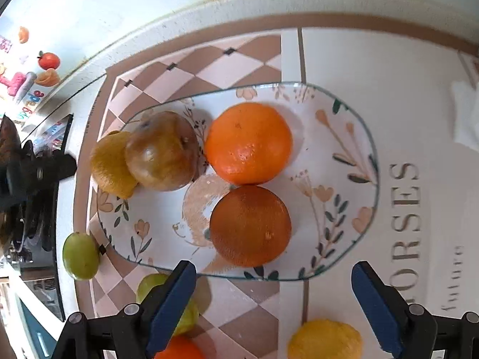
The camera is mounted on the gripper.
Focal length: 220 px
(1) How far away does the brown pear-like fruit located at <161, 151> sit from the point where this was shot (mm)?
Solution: 142 mm.
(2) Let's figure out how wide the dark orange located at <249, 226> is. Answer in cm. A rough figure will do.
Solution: 5 cm.
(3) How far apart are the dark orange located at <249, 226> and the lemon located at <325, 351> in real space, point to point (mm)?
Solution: 98 mm.
